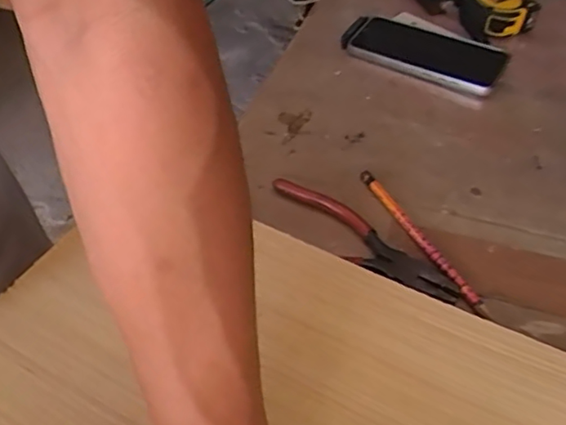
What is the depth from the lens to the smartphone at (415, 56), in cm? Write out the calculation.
Edges: (347, 29), (500, 76)
Real size parallel to the image plane: about 17.4 cm
Size in the image = sqrt((500 - 347)^2 + (76 - 29)^2) = 160 px
Focal length: about 580 px
Distance from the camera = focal length * real size / size in the image = 580 * 17.4 / 160 = 63.1 cm
